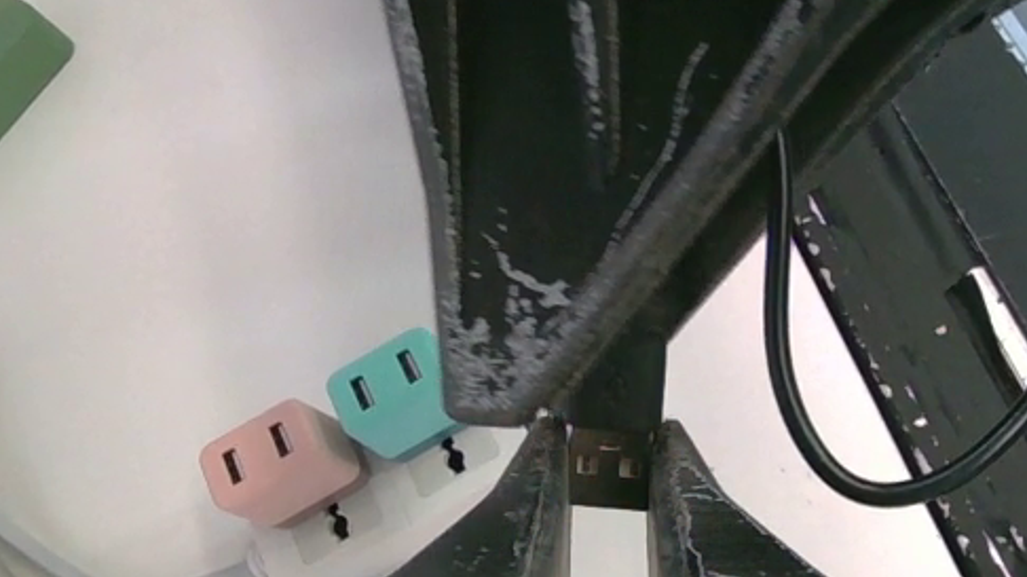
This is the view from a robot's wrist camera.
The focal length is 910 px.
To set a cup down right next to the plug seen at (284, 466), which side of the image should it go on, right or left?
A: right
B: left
B
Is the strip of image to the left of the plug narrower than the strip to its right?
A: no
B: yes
B
